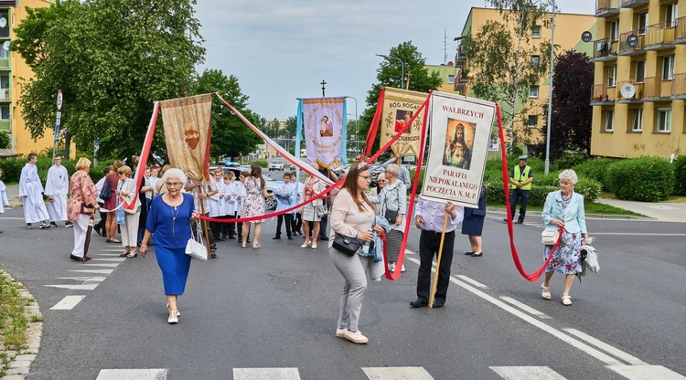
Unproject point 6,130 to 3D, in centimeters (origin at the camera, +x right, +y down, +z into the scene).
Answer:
(-3160, -563, 7138)

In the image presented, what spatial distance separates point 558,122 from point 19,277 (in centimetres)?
4658

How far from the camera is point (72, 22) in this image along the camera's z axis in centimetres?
4219

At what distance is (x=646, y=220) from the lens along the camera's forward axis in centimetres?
2531

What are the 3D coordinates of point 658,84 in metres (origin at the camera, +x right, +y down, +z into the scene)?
(16.43, -5.51, 39.59)

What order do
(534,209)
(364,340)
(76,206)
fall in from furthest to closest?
(534,209), (76,206), (364,340)

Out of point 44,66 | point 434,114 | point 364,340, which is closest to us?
point 364,340

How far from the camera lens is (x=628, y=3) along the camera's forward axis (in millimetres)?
41781

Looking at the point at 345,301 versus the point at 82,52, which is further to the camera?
the point at 82,52

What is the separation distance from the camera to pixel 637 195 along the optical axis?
104 ft

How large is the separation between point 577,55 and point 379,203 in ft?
157

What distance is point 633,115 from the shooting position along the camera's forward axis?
1682 inches

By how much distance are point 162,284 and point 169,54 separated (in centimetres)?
3405

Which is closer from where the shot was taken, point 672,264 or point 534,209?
point 672,264

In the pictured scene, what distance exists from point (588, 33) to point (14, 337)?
4400cm

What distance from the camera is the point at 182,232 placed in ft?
27.9

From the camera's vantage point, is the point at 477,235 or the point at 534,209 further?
the point at 534,209

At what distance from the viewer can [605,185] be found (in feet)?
114

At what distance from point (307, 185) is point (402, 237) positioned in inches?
207

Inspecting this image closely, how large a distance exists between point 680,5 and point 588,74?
15.6 meters

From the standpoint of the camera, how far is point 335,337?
7.74m

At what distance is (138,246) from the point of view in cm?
1534

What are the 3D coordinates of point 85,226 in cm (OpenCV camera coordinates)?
(-444, 62, 1309)
